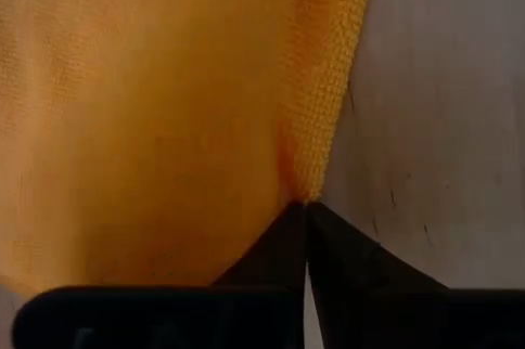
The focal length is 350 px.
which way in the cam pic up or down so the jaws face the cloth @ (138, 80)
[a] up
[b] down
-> a
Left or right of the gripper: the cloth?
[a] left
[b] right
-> a
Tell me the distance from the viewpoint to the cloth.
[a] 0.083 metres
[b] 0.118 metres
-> b
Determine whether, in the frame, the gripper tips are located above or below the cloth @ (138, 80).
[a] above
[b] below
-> b
